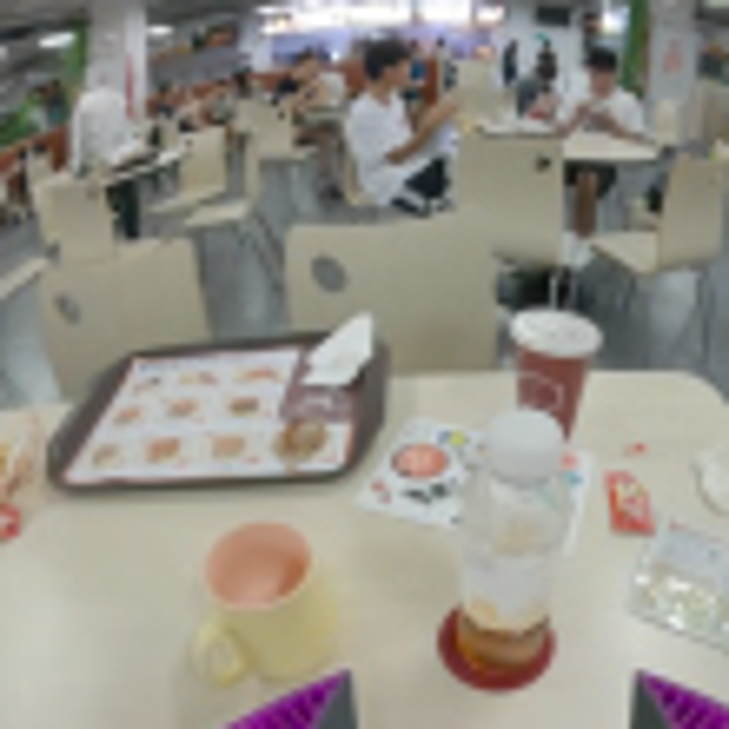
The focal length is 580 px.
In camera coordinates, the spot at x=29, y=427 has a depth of 0.65 m.
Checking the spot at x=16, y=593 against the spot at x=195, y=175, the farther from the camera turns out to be the spot at x=195, y=175.
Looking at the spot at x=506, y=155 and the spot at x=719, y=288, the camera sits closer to the spot at x=506, y=155.
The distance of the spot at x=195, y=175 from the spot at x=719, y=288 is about 3.19 m.
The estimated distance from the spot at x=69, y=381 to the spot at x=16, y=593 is 0.62 m.
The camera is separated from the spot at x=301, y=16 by 6.54 m.
